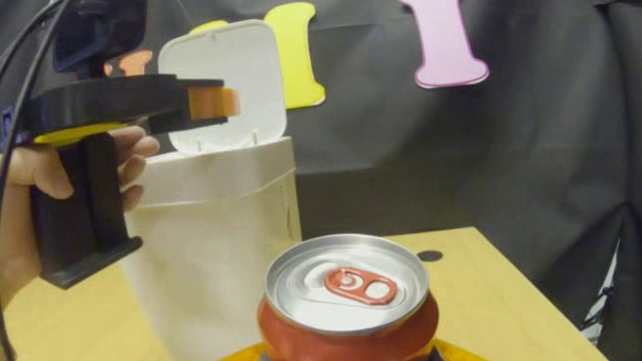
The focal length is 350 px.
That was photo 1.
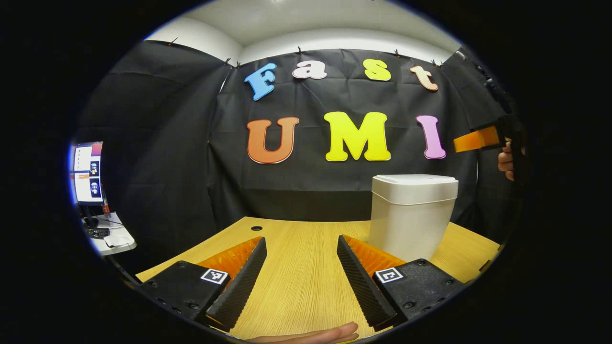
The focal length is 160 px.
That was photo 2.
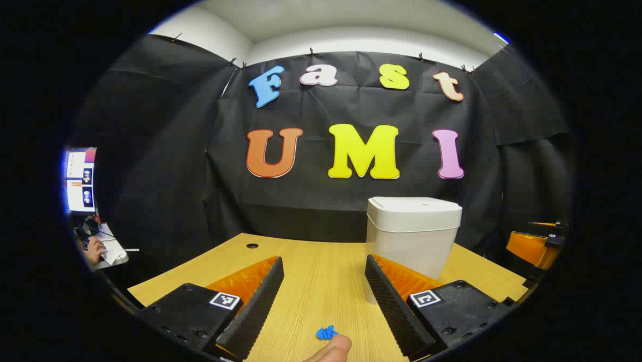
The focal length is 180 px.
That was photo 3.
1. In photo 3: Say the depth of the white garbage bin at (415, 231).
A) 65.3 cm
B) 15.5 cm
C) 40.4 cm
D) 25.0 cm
D
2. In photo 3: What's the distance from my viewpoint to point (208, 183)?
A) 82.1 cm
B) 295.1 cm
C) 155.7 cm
A
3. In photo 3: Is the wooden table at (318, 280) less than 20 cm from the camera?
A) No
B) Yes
A
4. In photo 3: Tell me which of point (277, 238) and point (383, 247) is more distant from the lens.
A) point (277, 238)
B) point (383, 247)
A
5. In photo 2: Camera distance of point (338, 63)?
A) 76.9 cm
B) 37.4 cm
A
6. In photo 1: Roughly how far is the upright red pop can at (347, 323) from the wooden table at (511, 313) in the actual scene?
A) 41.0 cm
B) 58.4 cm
A
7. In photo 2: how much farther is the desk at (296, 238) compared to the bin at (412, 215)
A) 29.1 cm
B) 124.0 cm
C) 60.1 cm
A
